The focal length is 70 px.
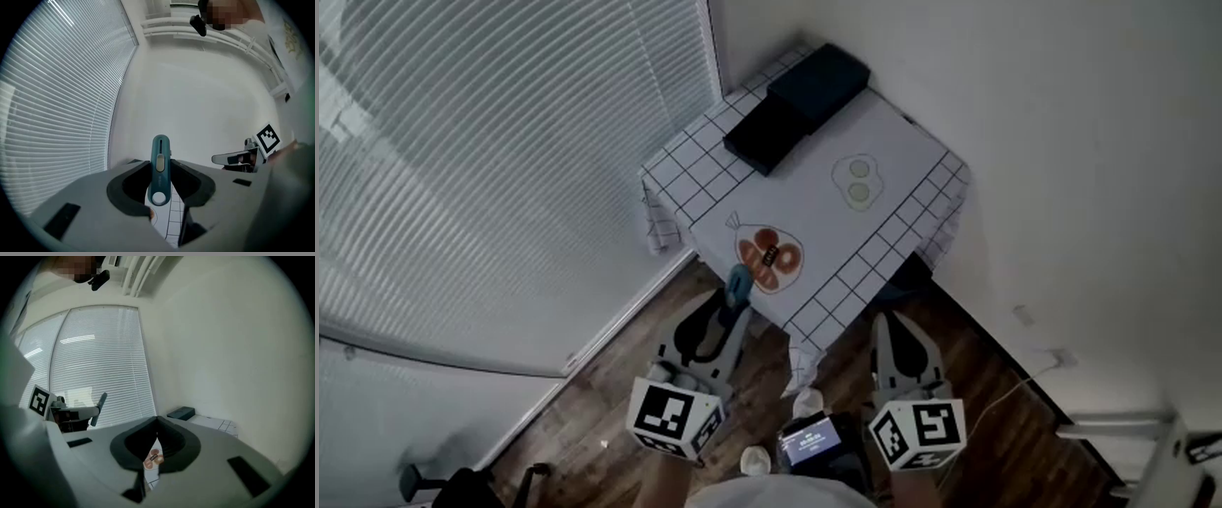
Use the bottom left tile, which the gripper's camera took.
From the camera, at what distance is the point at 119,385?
2.145ft

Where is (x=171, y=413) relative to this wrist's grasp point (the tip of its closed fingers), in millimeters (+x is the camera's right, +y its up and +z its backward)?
(140, -249, -556)

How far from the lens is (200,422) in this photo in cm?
48.9

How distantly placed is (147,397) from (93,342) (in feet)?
2.658

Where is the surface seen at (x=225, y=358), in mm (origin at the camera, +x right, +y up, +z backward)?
(435, 145, -370)

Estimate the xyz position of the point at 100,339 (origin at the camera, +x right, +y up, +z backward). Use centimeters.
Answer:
(-61.2, 44.4, -61.1)

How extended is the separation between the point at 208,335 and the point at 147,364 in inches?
23.99

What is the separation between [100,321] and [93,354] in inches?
18.05

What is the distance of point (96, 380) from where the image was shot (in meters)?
0.565

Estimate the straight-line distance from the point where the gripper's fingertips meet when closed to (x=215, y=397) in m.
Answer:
0.566

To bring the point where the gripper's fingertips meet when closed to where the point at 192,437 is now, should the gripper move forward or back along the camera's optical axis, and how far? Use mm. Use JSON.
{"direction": "back", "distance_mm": 52}

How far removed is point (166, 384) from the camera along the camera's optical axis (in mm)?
832

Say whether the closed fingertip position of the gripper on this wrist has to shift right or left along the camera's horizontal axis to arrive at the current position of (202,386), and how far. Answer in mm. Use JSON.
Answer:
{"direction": "right", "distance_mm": 372}

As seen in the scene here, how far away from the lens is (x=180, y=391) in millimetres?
792

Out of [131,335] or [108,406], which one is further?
[131,335]

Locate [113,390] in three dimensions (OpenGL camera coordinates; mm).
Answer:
(-413, -86, -622)

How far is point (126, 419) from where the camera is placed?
62.8 cm

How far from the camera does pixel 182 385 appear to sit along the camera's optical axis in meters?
0.748

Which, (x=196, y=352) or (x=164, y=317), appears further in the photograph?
(x=164, y=317)

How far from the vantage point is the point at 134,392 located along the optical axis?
2.310ft

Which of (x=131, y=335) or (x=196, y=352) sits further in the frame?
(x=131, y=335)

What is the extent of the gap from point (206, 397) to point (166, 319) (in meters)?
1.005

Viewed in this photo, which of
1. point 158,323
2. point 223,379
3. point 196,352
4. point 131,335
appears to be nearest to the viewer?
point 223,379

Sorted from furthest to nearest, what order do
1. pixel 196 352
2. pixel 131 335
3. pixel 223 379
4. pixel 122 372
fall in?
pixel 131 335
pixel 122 372
pixel 196 352
pixel 223 379

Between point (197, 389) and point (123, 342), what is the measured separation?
88.5cm

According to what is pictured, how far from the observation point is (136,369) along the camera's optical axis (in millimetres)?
747

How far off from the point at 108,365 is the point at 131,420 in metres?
0.574
